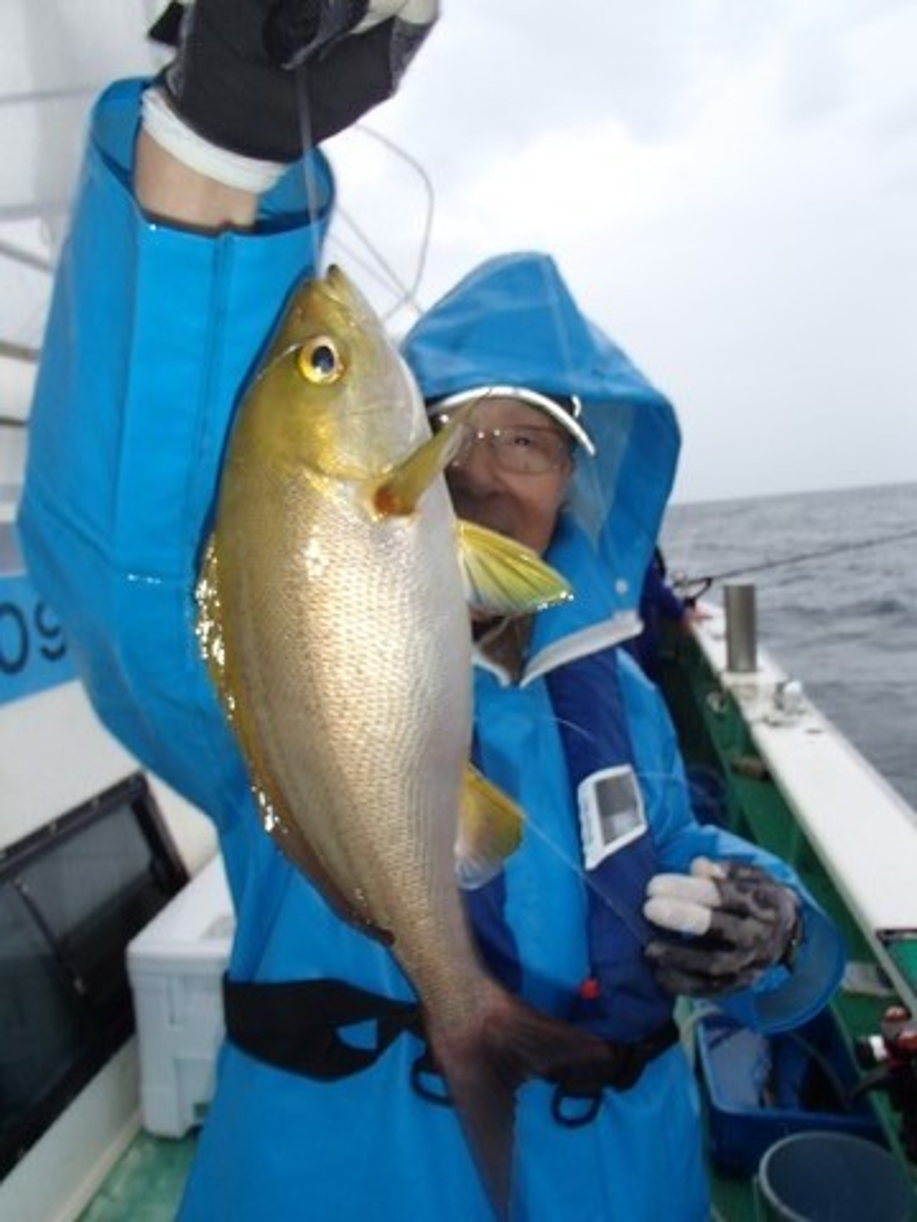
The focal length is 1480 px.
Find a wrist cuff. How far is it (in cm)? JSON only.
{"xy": [205, 148], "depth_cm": 98.4}
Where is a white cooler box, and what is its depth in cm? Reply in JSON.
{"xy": [182, 1001], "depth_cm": 173.3}
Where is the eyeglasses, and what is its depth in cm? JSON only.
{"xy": [515, 446], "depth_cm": 136.8}
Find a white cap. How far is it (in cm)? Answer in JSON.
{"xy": [526, 395], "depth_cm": 137.5}
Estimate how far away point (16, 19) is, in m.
1.465
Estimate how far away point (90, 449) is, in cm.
103.6
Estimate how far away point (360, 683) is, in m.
0.951
